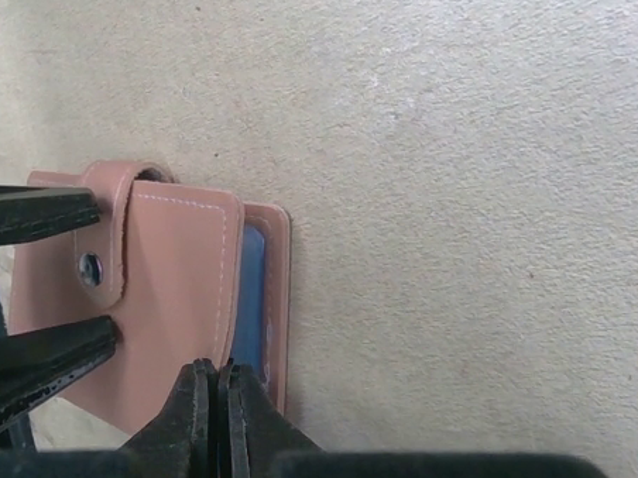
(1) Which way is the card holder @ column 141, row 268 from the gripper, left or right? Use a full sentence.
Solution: Measured against the claw, the card holder @ column 141, row 268 lies left.
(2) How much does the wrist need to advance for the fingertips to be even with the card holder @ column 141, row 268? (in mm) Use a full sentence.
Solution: In the pointing direction, the distance still to close between the jaws and the card holder @ column 141, row 268 is 34 millimetres.
